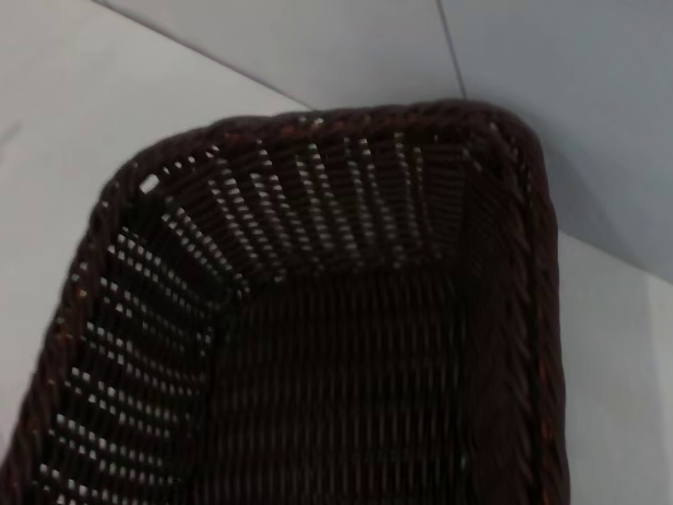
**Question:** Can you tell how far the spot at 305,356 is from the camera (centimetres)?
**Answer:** 39 centimetres.

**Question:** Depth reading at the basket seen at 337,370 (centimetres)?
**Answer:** 38 centimetres.

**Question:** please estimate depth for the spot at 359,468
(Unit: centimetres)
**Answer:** 35 centimetres.

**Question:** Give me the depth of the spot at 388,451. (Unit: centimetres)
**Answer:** 35 centimetres.

